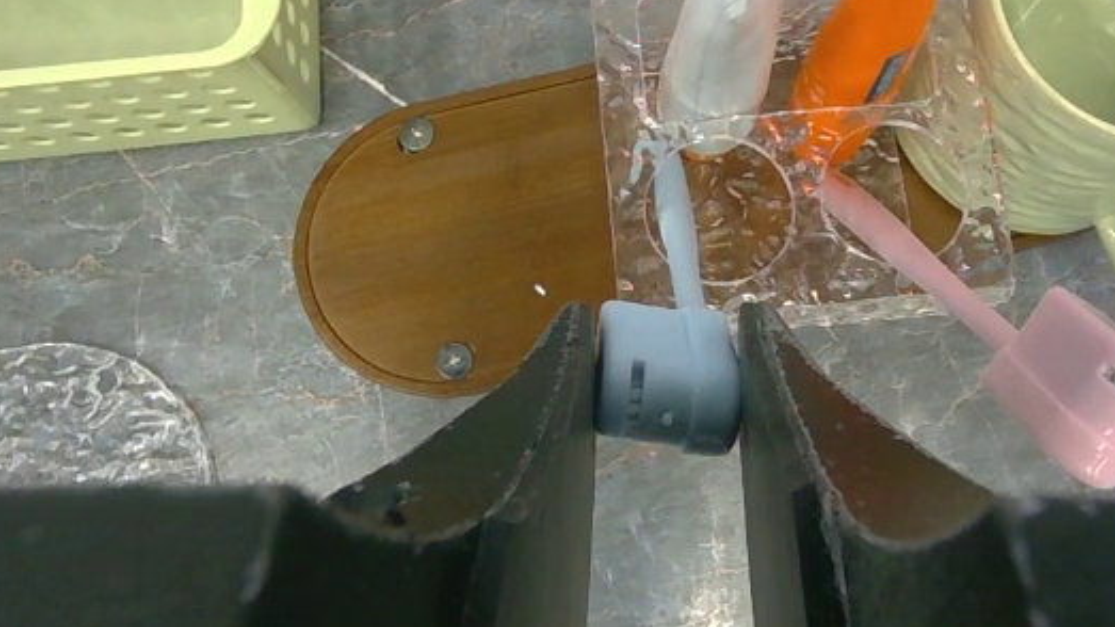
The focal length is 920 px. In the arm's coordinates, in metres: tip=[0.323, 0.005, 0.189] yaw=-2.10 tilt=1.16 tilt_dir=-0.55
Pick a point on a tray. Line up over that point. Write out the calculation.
Tray: at (56, 20)
Going straight down, the gripper lands at: (672, 319)
Offset right in the picture: about -0.225 m
Offset up in the picture: about 0.139 m
Picture right, in the arm's axes = (cos(yaw), sin(yaw)) = (cos(-2.10), sin(-2.10)) = (-0.505, -0.863)
Picture up, in the arm's axes = (-sin(yaw), cos(yaw)) = (0.863, -0.505)
Move = offset right * picture right + offset up * picture up = -0.225 * (-0.505, -0.863) + 0.139 * (0.863, -0.505) = (0.234, 0.124) m
New position = tip + move = (0.323, 0.005) + (0.234, 0.124) = (0.557, 0.129) m
Distance to move = sqrt(0.234^2 + 0.124^2) = 0.265 m
Lined up to begin with (within 0.02 m)? 0.265 >= 0.02, so no
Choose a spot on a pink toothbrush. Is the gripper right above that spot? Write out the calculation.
Pink toothbrush: at (1084, 384)
Going straight down, the gripper lands at: (672, 319)
Offset right in the picture: about 0.061 m
Offset up in the picture: about -0.011 m
Picture right, in the arm's axes = (cos(yaw), sin(yaw)) = (cos(-2.10), sin(-2.10)) = (-0.505, -0.863)
Picture up, in the arm's axes = (-sin(yaw), cos(yaw)) = (0.863, -0.505)
Move = offset right * picture right + offset up * picture up = 0.061 * (-0.505, -0.863) + (-0.011) * (0.863, -0.505) = (-0.040, -0.047) m
New position = tip + move = (0.323, 0.005) + (-0.040, -0.047) = (0.283, -0.042) m
Distance to move = sqrt((-0.040)^2 + (-0.047)^2) = 0.062 m
Lined up (within 0.02 m)? 0.062 >= 0.02, so no
